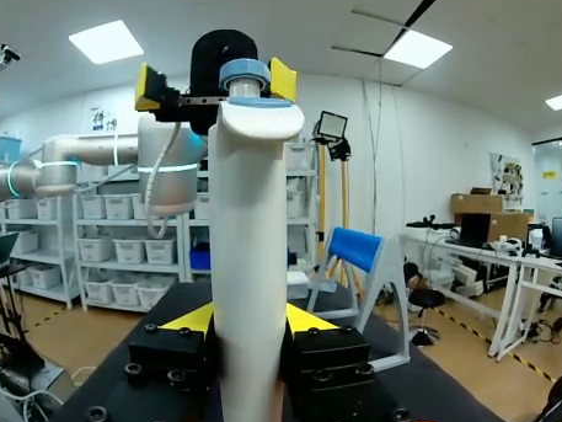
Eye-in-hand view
The real-world distance between the spot at (433, 369) and the spot at (143, 230) is approximately 2.76 metres.
For the spot at (433, 369) versus the spot at (108, 304), closer to the camera is the spot at (433, 369).
The distance separating the spot at (108, 304) and the spot at (240, 26) is roughly 2.89 metres.
From the look of it, the spot at (305, 204) is 2.66 metres from the camera.
In camera coordinates, the spot at (143, 230) has a depth of 2.49 metres.
